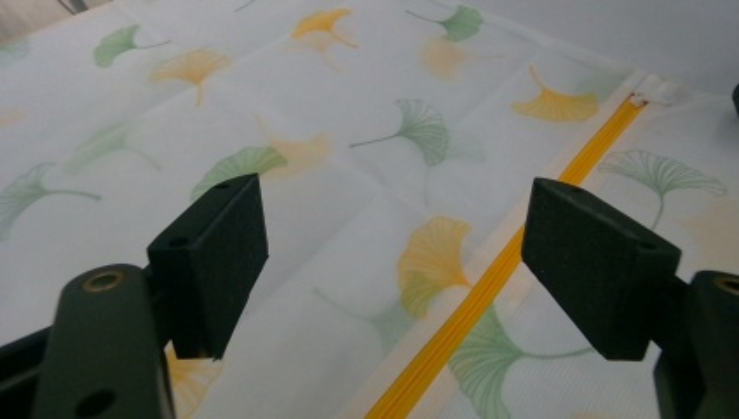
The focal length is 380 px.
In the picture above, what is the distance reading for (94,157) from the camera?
0.229 metres

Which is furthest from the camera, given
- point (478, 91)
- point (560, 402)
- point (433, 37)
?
point (433, 37)

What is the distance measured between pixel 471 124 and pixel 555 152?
0.170 feet

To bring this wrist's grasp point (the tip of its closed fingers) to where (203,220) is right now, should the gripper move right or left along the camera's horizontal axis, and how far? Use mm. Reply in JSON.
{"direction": "left", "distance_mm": 39}

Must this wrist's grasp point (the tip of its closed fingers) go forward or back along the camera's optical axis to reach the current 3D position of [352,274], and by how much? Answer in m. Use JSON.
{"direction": "forward", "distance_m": 0.074}

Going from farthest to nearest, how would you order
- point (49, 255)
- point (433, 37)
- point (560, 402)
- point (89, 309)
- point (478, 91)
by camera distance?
1. point (433, 37)
2. point (478, 91)
3. point (49, 255)
4. point (560, 402)
5. point (89, 309)

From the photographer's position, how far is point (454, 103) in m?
0.249

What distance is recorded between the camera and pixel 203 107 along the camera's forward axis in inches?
10.01

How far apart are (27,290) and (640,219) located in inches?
12.01

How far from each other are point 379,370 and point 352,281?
0.042 metres

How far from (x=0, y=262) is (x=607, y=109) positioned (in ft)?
1.157

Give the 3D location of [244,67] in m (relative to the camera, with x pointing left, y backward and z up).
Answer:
(0.093, -0.279, 0.106)

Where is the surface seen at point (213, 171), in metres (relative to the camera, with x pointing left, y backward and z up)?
(0.091, -0.220, 0.022)

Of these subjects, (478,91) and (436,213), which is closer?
(436,213)

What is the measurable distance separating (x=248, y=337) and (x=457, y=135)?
0.533ft

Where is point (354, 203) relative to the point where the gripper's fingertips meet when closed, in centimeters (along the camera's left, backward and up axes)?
(1.3, -9.7, -0.1)

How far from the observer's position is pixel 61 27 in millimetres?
319

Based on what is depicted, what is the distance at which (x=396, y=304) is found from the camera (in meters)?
0.173

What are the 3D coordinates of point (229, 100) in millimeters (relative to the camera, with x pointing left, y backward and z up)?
(96, -258, 75)

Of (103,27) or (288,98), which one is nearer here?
(288,98)

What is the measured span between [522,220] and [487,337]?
0.217ft

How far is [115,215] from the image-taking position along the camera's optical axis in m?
0.204

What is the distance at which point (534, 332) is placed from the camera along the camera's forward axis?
0.164m

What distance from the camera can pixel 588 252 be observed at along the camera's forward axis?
0.084 m

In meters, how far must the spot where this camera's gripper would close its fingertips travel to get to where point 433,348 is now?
0.086

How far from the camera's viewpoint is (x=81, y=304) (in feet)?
0.208

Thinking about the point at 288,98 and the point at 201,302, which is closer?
the point at 201,302
